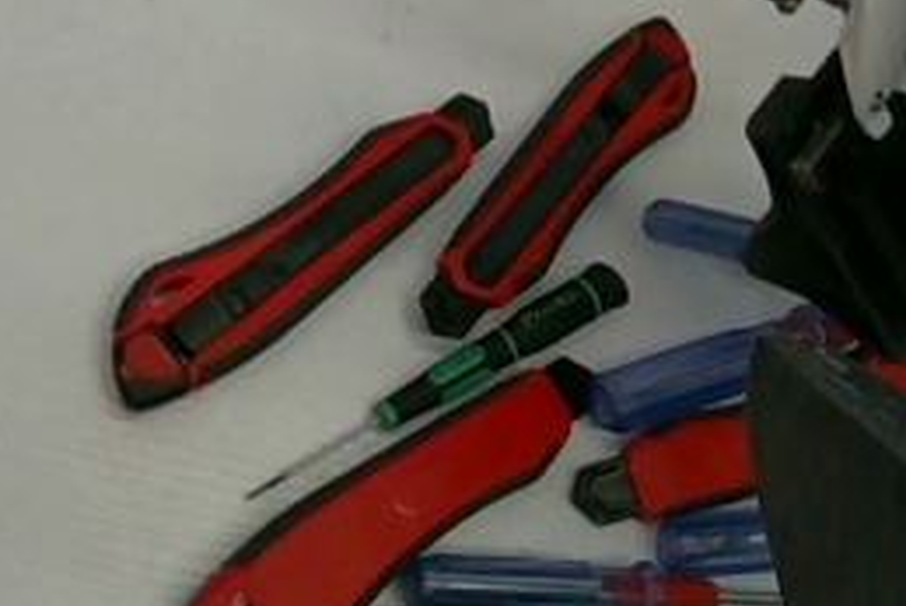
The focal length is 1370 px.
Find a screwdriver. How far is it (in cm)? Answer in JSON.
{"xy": [582, 299], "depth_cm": 45.6}
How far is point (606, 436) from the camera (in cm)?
45.8
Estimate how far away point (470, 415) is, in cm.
42.9
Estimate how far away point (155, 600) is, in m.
0.394
